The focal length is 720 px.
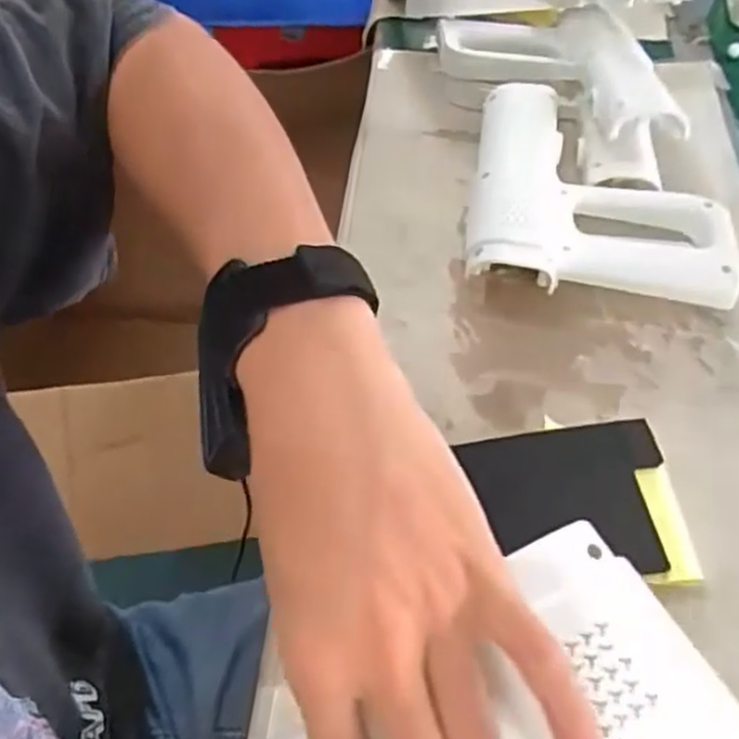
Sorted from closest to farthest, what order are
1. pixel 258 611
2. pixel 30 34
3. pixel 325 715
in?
1. pixel 325 715
2. pixel 30 34
3. pixel 258 611

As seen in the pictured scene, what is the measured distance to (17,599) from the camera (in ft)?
1.277

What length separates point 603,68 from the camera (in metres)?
0.646

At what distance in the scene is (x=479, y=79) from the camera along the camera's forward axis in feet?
2.201

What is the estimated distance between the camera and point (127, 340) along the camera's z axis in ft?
4.966

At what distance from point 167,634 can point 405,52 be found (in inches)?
23.47

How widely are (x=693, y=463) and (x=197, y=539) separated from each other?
62.9cm

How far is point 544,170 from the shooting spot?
1.919ft

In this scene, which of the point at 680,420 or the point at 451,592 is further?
the point at 680,420

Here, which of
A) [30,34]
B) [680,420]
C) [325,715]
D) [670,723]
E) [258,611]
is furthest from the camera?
[258,611]

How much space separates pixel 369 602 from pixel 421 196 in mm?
454

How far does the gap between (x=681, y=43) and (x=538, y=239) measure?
1.415ft

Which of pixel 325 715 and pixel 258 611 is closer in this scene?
pixel 325 715

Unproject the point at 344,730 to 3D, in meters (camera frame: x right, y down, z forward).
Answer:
(-0.008, 0.106, 0.226)

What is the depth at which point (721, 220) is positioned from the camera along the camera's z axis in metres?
0.530

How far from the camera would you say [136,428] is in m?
0.919

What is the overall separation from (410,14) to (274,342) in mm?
656

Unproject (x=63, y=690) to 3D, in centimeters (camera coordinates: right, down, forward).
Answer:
(-17.5, 18.2, 41.8)

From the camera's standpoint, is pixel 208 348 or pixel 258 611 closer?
pixel 208 348

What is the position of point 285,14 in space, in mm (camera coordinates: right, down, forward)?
(-151, -640, 1246)

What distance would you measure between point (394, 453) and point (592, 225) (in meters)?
0.402

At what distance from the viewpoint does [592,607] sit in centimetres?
25.9

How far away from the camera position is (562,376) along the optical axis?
0.522m
